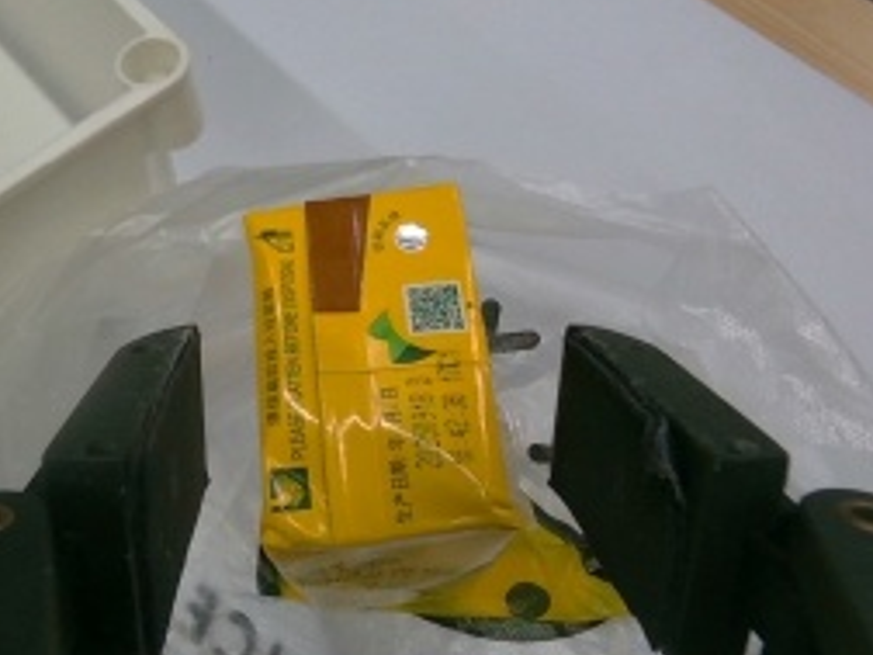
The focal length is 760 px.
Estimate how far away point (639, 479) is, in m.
0.083
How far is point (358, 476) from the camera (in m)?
0.118
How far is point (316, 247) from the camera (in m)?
0.134
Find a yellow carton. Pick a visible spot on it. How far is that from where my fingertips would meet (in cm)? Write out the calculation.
Where the fingertips would meet: at (397, 403), depth ≈ 11.2 cm
Yellow carton: at (379, 400), depth ≈ 12.2 cm
Forward = object depth − fingertip depth = 12.2 − 11.2 = 1.0 cm
Right of the fingertips ≈ -0.2 cm
Down from the fingertips ≈ 0.0 cm
Straight-line distance = √(forward² + right² + down²) = √(1.0² + (-0.2)² + 0.0²) = 1.0 cm
